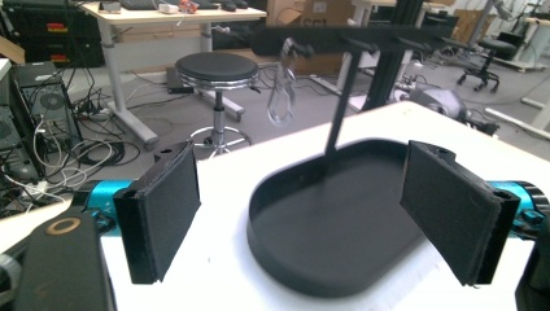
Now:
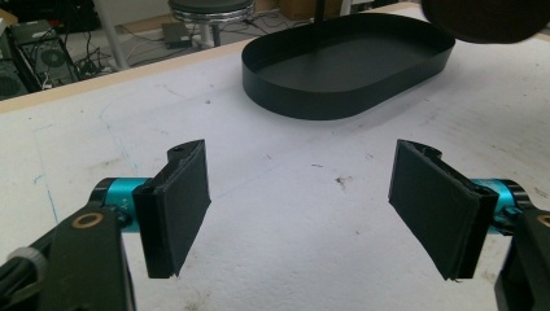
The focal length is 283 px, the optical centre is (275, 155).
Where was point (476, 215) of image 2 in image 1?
on the gripper
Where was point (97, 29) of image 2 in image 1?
[102, 66]
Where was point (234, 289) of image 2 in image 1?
out of view
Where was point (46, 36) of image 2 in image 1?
[49, 80]
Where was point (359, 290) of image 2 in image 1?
out of view
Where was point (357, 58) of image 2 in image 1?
[364, 195]
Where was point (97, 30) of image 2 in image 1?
[102, 67]
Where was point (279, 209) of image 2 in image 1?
out of view
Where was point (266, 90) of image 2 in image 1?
[273, 263]
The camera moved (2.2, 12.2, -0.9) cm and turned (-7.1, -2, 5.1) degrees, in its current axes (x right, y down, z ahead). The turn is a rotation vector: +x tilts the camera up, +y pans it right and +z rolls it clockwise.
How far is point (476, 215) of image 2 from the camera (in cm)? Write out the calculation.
Match in image 1: it moves with the camera, so can't triangulate
Depth by eye ≈ 6.9 cm
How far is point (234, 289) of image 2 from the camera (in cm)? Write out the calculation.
Match in image 1: out of view, so can't triangulate
Depth by eye ≈ 14.7 cm
